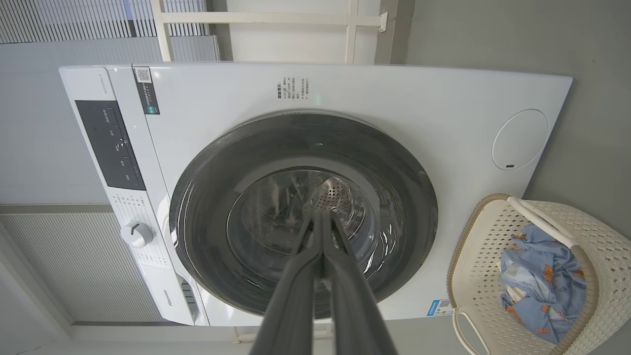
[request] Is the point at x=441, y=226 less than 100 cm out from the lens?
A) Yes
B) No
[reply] A
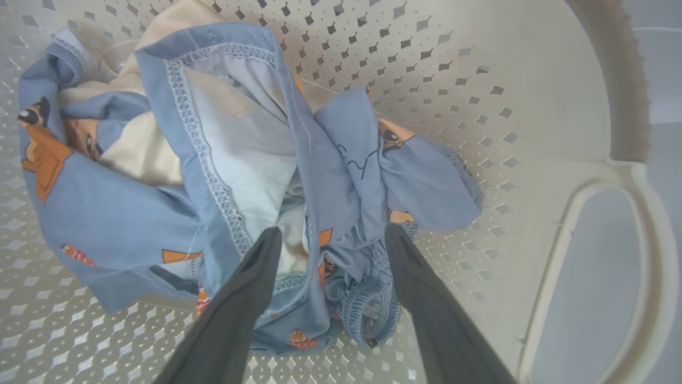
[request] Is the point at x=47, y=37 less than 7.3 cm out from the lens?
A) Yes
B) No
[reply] B
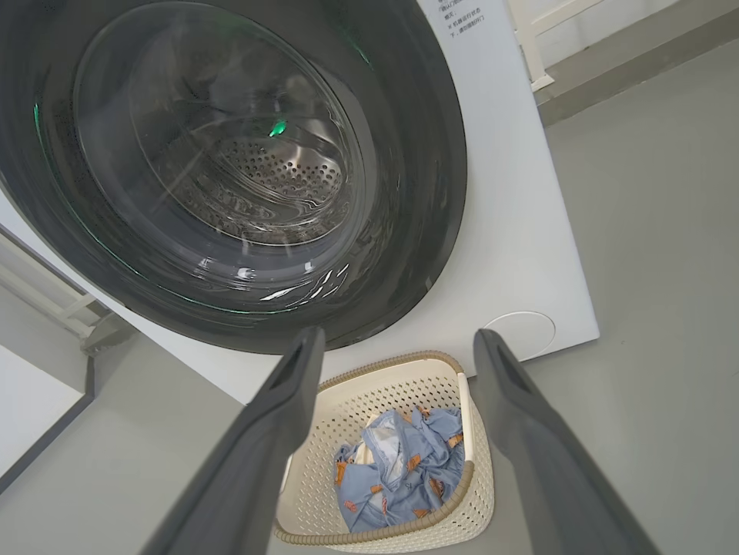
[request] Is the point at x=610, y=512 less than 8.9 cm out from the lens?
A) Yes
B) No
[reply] A
